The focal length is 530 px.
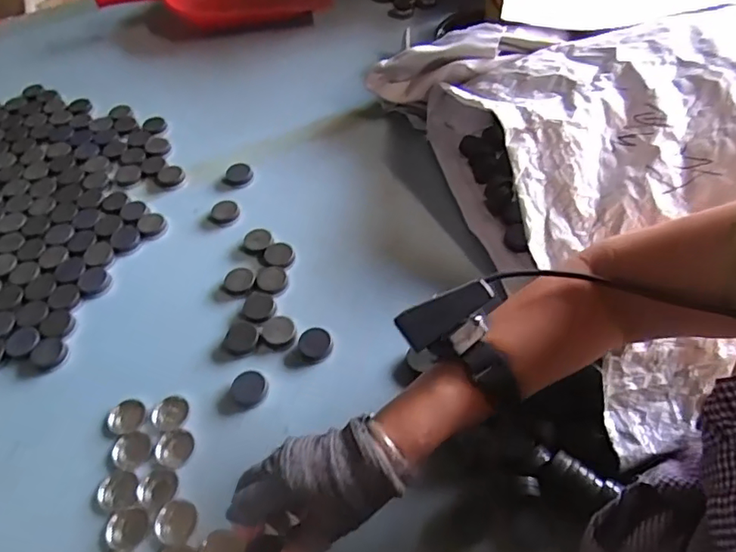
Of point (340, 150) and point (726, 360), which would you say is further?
point (340, 150)

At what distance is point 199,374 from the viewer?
20.75 inches

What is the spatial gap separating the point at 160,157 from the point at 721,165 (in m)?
0.650

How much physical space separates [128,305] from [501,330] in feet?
1.363

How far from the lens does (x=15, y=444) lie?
0.492 m

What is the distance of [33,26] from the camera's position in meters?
1.028

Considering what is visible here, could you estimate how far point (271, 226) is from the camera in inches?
24.78

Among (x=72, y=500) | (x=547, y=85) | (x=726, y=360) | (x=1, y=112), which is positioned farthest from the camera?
(x=1, y=112)

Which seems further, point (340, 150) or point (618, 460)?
point (340, 150)

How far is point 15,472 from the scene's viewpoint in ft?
1.559

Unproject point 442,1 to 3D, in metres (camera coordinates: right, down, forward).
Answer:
(0.129, -0.472, 0.915)

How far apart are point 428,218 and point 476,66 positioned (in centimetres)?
20.3

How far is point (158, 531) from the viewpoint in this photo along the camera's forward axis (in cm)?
43.2

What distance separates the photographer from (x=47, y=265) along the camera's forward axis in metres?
0.612

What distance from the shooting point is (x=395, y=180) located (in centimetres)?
65.9

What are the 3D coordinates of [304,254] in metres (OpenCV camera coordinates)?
(-0.073, -0.025, 0.606)

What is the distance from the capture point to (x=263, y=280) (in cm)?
57.7

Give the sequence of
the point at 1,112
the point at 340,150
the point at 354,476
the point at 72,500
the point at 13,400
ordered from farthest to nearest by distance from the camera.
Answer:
the point at 1,112
the point at 340,150
the point at 13,400
the point at 72,500
the point at 354,476

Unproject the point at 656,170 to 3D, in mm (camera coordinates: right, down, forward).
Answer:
(282, -103, 518)

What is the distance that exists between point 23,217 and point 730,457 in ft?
2.467

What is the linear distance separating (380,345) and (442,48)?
0.394 meters

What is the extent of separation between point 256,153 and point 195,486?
429 mm

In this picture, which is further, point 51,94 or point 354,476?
point 51,94
